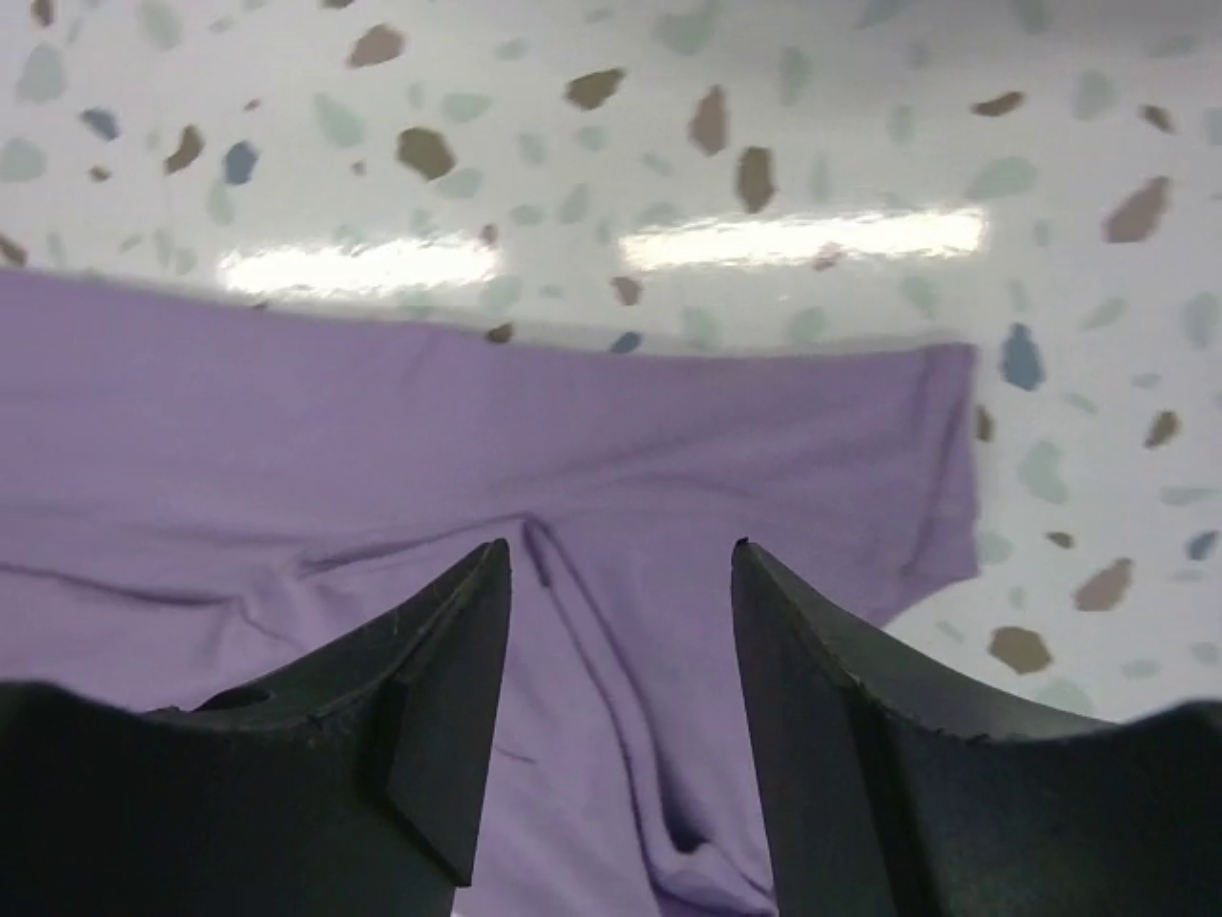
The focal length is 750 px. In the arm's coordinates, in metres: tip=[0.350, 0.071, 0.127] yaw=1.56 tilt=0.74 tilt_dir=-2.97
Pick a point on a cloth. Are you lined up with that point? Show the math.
Cloth: at (231, 482)
Where the gripper would land if lowered straight down: (678, 472)
Error right in the image ≈ -0.175 m
Error up in the image ≈ -0.009 m
Image right, in the arm's axes = (cos(yaw), sin(yaw)) = (cos(1.56), sin(1.56)) = (0.011, 1.000)
Image up, in the arm's axes = (-sin(yaw), cos(yaw)) = (-1.000, 0.011)
Move = error right × image right + error up × image up = -0.175 × (0.011, 1.000) + (-0.009) × (-1.000, 0.011) = (0.007, -0.175) m
Goal = tip + move = (0.350, 0.071) + (0.007, -0.175) = (0.357, -0.104) m
Length of the move = √(0.007² + (-0.175)²) = 0.175 m
Lined up (within 0.02 m)? 0.175 ≥ 0.02, so no
